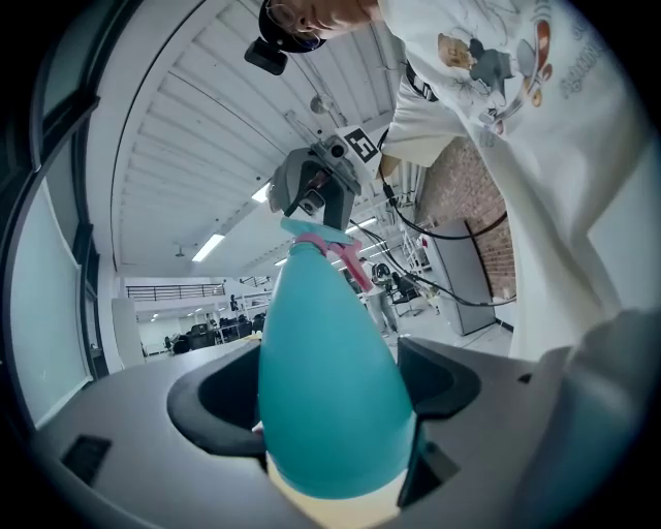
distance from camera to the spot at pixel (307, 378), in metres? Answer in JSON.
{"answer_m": 0.06}
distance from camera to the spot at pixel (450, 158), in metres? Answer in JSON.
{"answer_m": 1.33}
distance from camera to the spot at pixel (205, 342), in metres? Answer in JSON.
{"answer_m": 2.00}
